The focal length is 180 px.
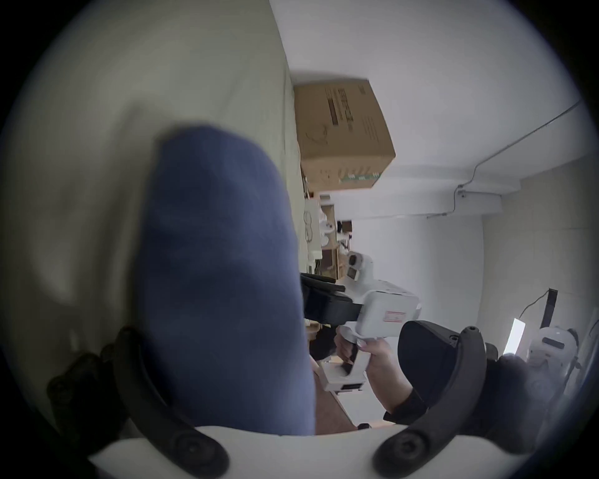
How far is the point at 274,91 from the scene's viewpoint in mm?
287

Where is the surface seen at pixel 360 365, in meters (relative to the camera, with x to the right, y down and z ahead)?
(0.090, 0.186, 0.210)

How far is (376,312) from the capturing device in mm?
178

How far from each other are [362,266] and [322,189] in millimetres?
1112

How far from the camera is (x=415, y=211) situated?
3.097 meters

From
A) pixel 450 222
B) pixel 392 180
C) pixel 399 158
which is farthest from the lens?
pixel 450 222

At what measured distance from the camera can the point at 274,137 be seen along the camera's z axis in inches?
10.60

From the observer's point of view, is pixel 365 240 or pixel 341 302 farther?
pixel 365 240

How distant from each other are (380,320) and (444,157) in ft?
8.601

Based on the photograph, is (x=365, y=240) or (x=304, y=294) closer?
(x=304, y=294)

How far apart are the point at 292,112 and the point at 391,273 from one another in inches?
134.54

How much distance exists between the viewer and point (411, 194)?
3097mm

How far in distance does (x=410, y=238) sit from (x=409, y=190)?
973mm

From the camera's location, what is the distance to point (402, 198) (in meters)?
3.128

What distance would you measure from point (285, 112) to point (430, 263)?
397.2cm

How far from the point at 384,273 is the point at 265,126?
3581mm

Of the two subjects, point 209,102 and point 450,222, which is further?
point 450,222

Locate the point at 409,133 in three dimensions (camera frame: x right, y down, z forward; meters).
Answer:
(1.073, -1.048, 1.315)

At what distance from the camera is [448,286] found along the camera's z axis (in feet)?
9.721

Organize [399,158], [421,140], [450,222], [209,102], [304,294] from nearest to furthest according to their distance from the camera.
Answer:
[209,102] < [304,294] < [421,140] < [399,158] < [450,222]

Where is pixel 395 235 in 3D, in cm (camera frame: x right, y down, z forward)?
(193.6, -10.2, 325.4)

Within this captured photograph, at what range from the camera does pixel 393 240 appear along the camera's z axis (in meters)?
3.255

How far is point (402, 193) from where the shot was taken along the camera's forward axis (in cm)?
311.2
